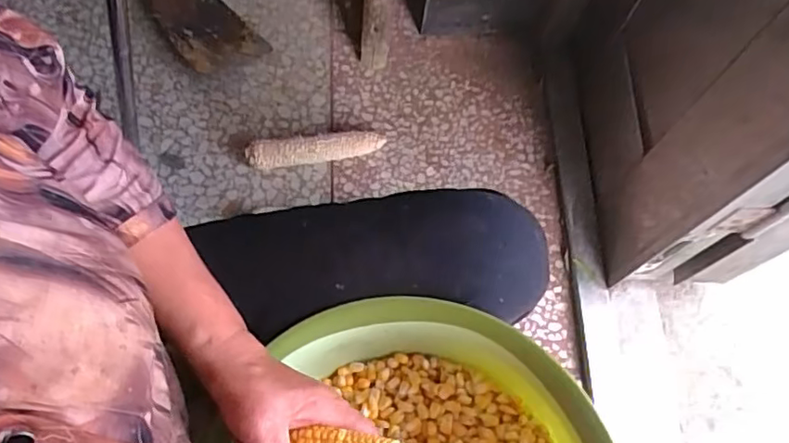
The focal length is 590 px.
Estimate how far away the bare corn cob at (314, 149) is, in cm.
92.0
